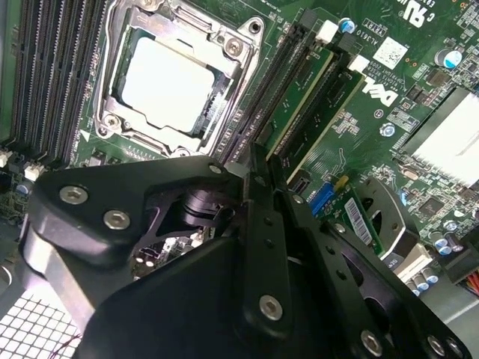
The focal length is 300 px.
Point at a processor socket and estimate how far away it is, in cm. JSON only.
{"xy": [183, 67], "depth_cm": 15.4}
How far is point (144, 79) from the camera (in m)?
0.159
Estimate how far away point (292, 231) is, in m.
0.107
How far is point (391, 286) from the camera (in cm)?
9.6
